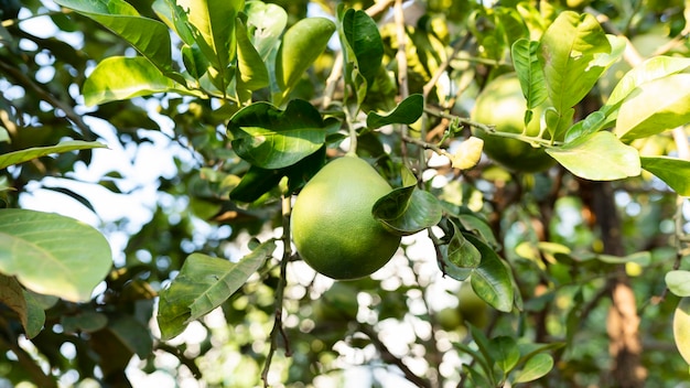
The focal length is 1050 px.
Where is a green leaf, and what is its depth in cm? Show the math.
Location: (571, 60)
Edge pixels: (557, 138), (580, 14)
Size in the image = √((580 - 557)² + (138 - 14)²) = 126 px
Actual size ≈ 12.5 cm
Distance = focal length · actual size / size in the image = 1050 · 12.5 / 126 = 104.2 cm
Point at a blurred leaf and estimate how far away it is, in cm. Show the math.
Location: (205, 287)
Edge pixels: (158, 320), (271, 240)
Size in the image = √((271 - 158)² + (320 - 240)²) = 138 px
Actual size ≈ 13.7 cm
Distance = focal length · actual size / size in the image = 1050 · 13.7 / 138 = 104.2 cm
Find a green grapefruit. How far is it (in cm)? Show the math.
Location: (343, 221)
Edge pixels: (338, 158), (345, 279)
Size in the image = √((345 - 338)² + (279 - 158)²) = 121 px
Actual size ≈ 12.2 cm
Distance = focal length · actual size / size in the image = 1050 · 12.2 / 121 = 105.9 cm
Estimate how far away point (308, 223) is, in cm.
106.4
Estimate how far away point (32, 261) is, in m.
0.810
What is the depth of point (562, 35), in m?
1.039
